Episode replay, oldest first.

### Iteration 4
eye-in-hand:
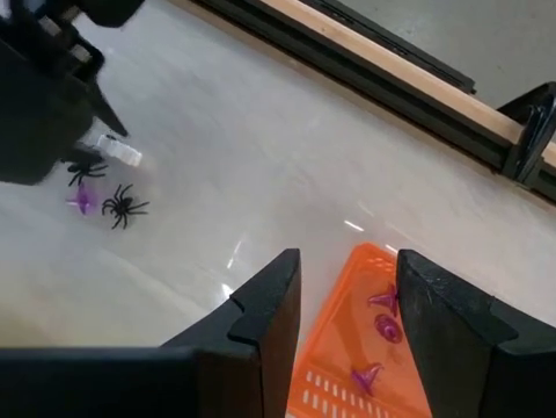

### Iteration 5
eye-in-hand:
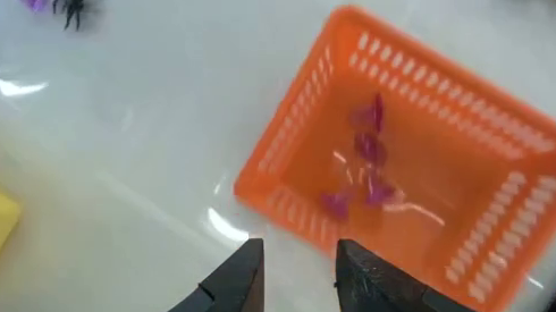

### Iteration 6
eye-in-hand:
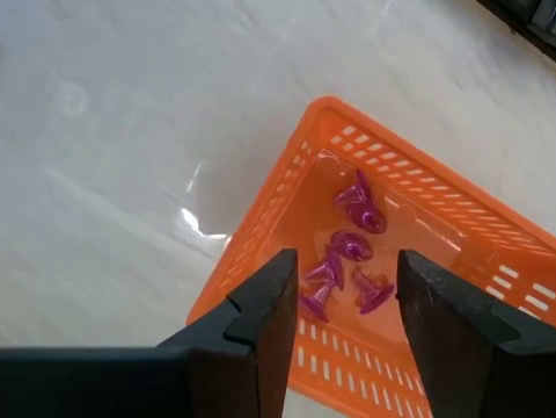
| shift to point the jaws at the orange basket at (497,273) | Right 9.0 centimetres; down 5.5 centimetres. |
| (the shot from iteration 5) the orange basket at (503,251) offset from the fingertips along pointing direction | 8.3 centimetres. |
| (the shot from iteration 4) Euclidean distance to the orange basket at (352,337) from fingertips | 18.7 centimetres. |
